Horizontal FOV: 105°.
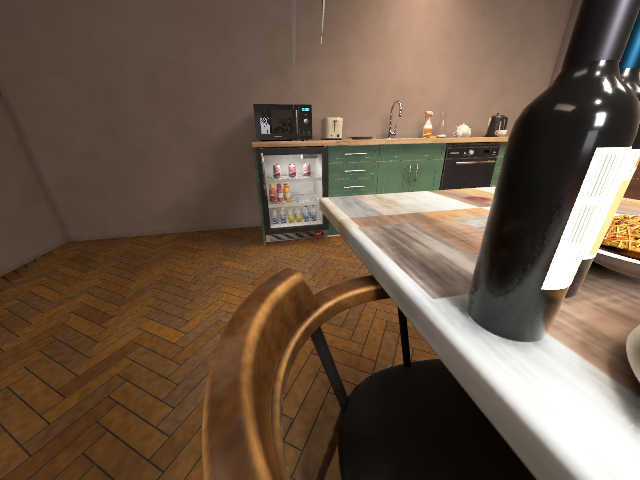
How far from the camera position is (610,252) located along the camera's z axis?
13.29 inches

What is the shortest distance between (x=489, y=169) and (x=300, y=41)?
223.6cm

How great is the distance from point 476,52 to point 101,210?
423.2cm

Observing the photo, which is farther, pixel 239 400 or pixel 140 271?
pixel 140 271

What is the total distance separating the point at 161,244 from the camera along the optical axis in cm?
236.6

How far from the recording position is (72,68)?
2.006 m

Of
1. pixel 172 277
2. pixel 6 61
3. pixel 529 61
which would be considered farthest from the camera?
pixel 529 61

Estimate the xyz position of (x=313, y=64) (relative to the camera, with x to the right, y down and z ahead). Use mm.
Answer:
(-63, -1691, 2346)

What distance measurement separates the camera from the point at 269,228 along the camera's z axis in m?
2.219

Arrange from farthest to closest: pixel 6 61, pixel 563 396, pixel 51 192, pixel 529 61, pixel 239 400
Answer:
pixel 529 61 > pixel 51 192 > pixel 6 61 > pixel 563 396 > pixel 239 400

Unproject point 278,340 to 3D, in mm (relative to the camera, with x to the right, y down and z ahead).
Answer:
(-48, 117, 283)

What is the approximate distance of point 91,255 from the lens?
2161 mm

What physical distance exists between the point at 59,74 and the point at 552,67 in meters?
4.982

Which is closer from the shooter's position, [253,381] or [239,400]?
[239,400]

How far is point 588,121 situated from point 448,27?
10.829 feet

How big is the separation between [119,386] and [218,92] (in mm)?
2355

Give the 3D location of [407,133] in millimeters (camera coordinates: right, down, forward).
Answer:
(1001, -1218, 2785)

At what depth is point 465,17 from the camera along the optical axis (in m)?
2.468

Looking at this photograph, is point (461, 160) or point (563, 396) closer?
point (563, 396)

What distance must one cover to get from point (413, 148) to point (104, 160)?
9.498 ft

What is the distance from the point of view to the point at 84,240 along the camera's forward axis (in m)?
2.497

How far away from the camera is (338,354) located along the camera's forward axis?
1.127 metres

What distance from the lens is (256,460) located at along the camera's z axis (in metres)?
0.136
